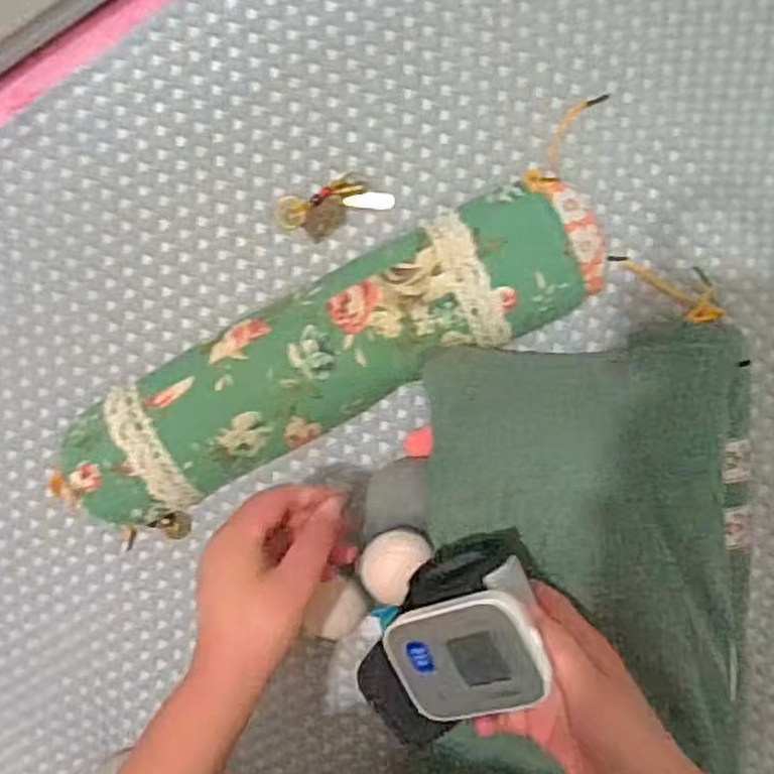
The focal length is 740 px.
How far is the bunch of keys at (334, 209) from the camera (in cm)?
55.3
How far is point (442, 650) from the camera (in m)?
0.399
